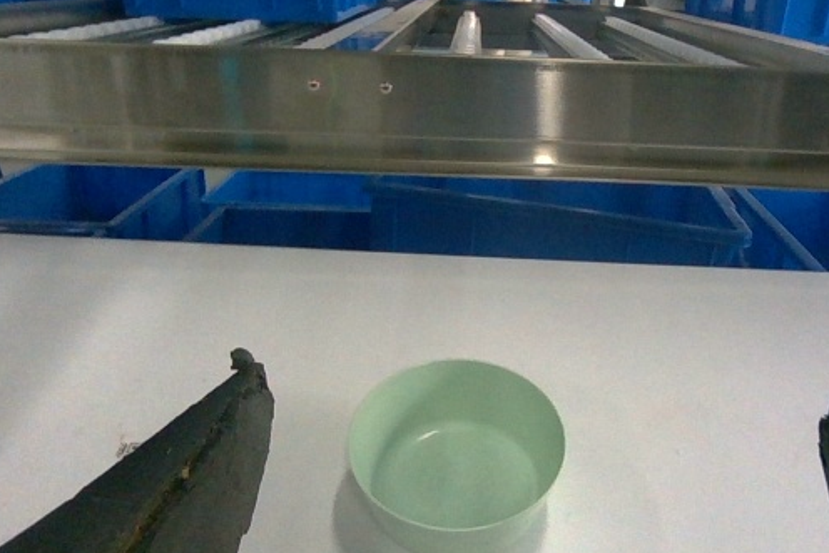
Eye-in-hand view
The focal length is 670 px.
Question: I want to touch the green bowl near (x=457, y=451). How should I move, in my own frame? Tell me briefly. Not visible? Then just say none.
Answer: Move 3.3 cm to the left, 25.0 cm down and 21.2 cm forward.

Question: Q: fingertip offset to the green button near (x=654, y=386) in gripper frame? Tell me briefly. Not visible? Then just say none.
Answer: none

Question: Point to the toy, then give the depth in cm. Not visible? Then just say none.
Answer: none

